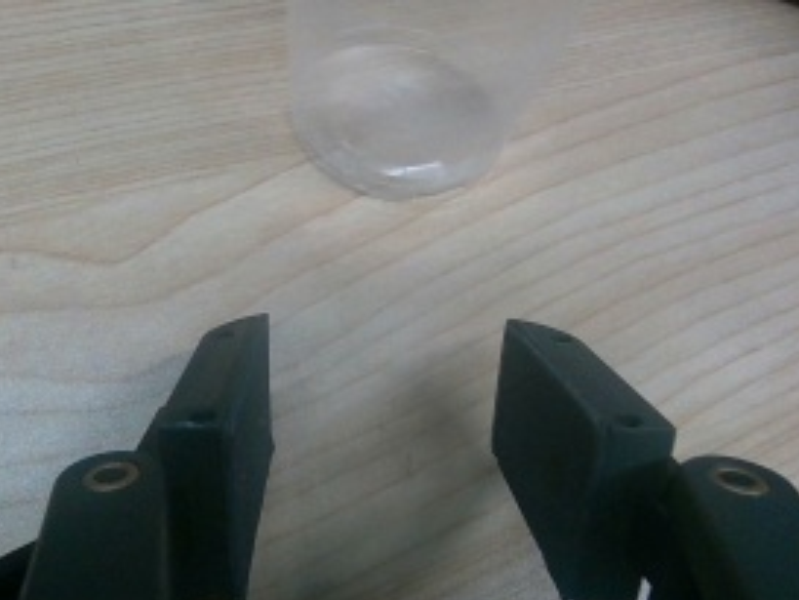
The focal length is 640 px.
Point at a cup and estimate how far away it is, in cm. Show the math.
Location: (417, 71)
Opposite edges: (294, 99), (528, 99)
Span in pixels = 528 - 294 = 234 px
True span: about 5.7 cm
Depth = focal length * true span / span in pixels = 640 * 5.7 / 234 = 15.6 cm
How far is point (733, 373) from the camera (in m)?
0.126
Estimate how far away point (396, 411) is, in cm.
11.6
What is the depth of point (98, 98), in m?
0.141
